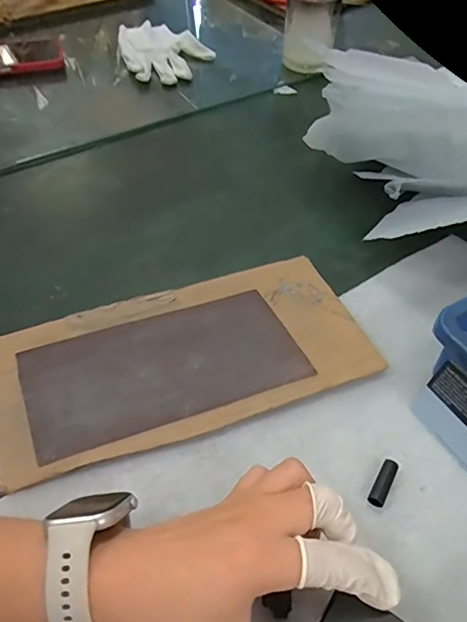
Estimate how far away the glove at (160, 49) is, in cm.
69.7
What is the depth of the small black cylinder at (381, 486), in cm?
30.4
